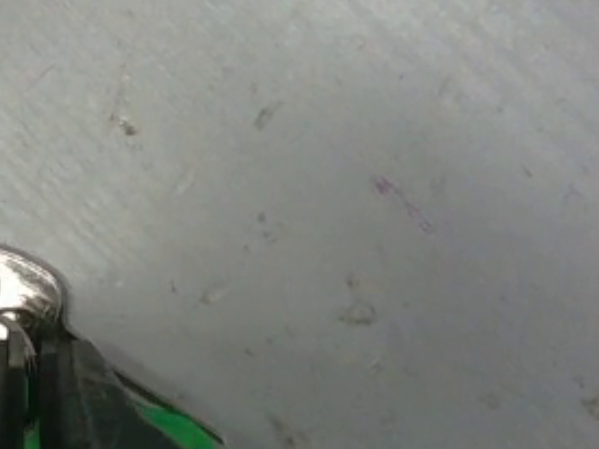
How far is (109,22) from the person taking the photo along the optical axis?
0.147 metres

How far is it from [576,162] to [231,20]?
0.173 ft

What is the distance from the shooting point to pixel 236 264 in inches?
5.92

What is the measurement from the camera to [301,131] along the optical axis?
0.148 m

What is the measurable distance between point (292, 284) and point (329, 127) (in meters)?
0.024

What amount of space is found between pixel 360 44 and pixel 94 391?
66 millimetres

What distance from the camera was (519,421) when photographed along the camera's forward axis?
15.2cm

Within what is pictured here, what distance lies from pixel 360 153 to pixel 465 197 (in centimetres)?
1.6

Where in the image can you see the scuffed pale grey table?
[484,46]

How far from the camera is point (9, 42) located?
147 mm

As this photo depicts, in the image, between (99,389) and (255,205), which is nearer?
(99,389)

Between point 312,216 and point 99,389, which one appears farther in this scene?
point 312,216

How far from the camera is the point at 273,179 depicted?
0.149 m

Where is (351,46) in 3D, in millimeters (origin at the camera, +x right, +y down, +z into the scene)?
(7, -26, 146)

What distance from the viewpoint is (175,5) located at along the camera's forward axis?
0.479 feet

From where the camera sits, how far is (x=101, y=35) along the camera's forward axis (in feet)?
0.481

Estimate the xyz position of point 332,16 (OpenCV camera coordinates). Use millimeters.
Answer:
(4, -31, 146)
